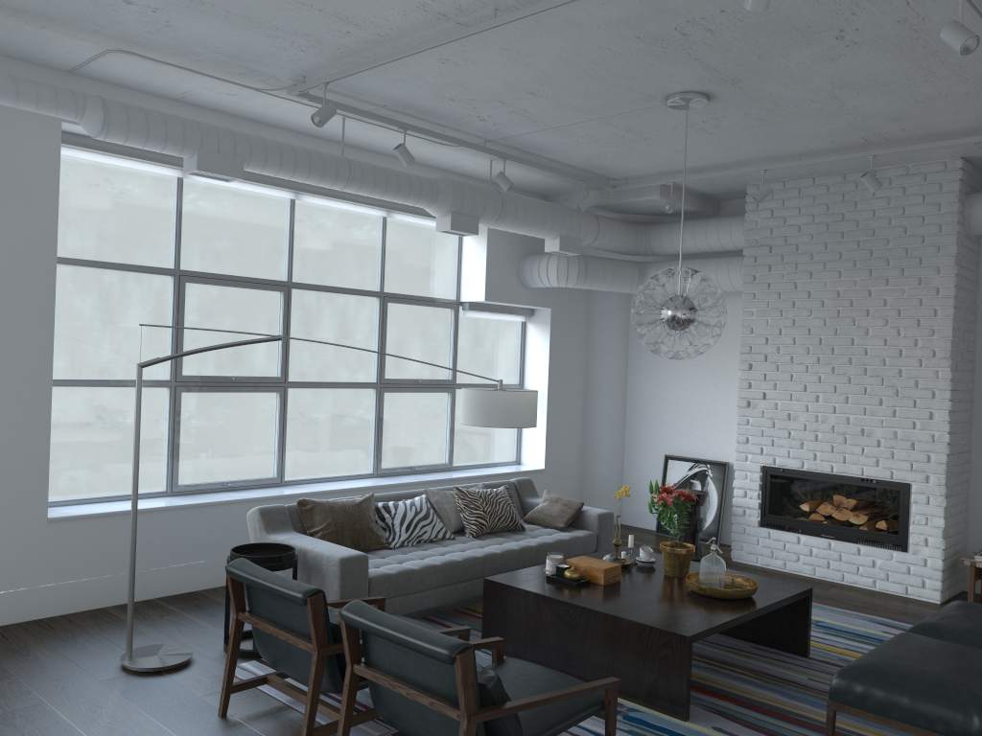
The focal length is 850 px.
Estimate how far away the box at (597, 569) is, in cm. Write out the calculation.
Edges: (566, 563), (621, 575)
Physical span: about 32.0 cm
Span in pixels = sqrt((621 - 566)^2 + (575 - 563)^2) = 56 px
Distance = focal length * physical span / span in pixels = 850 * 32.0 / 56 = 485.7 cm
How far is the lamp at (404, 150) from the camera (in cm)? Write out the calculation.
Edges: (404, 130), (413, 162)
Physical span: about 22.4 cm
Span in pixels = sqrt((413 - 404)^2 + (162 - 130)^2) = 33 px
Distance = focal length * physical span / span in pixels = 850 * 22.4 / 33 = 577.0 cm
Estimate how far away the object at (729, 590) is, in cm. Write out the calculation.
Edges: (687, 585), (757, 585)
Physical span: about 38.7 cm
Span in pixels = 757 - 687 = 70 px
Distance = focal length * physical span / span in pixels = 850 * 38.7 / 70 = 469.9 cm
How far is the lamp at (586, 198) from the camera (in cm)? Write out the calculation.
Edges: (590, 188), (581, 210)
Physical span: about 19.7 cm
Span in pixels = sqrt((590 - 581)^2 + (210 - 188)^2) = 24 px
Distance = focal length * physical span / span in pixels = 850 * 19.7 / 24 = 697.7 cm
